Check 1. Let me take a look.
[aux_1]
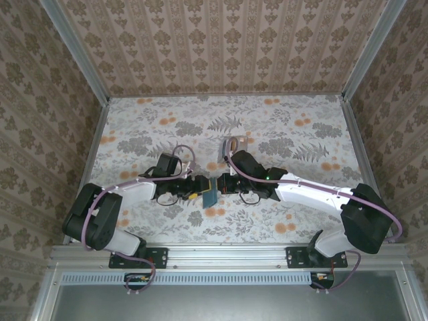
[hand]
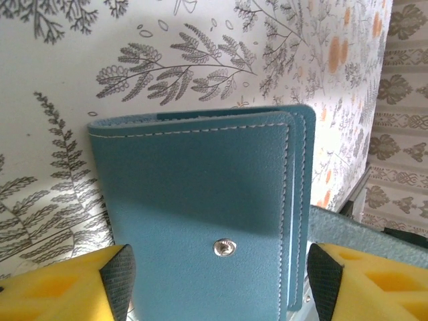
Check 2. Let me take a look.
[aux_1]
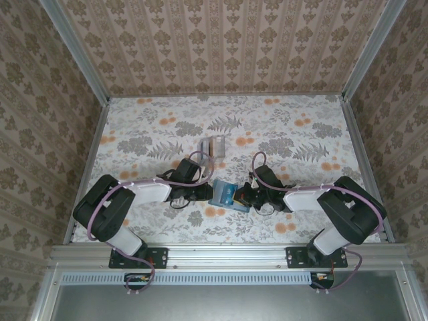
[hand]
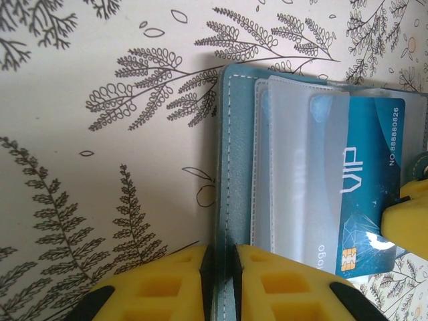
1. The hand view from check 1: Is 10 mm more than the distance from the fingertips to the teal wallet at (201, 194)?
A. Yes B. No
B
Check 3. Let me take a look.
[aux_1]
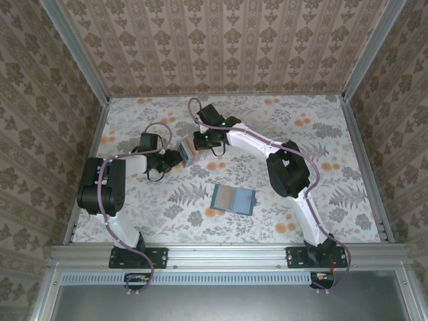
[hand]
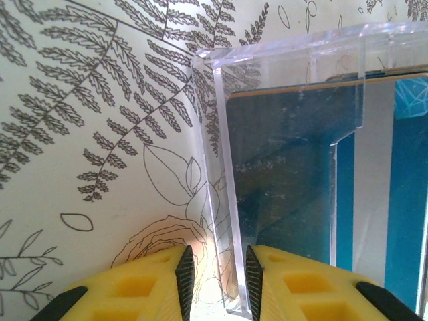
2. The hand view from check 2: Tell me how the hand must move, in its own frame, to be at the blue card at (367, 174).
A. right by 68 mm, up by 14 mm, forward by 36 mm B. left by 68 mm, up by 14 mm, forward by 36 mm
A
